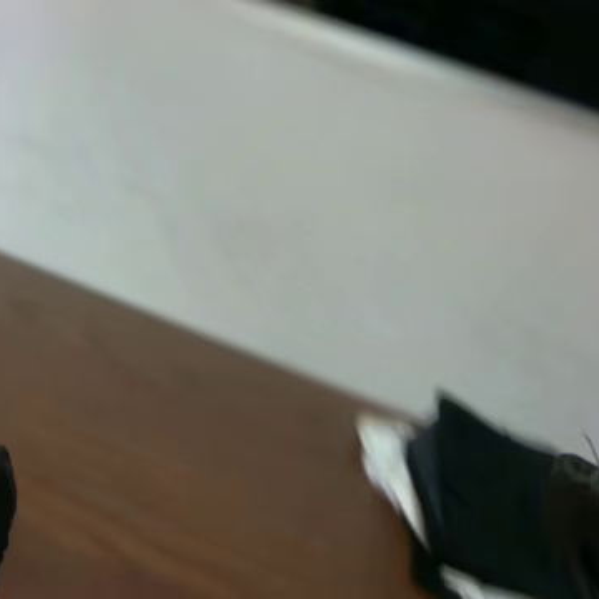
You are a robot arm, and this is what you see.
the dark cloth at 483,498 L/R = right
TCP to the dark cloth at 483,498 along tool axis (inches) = 9
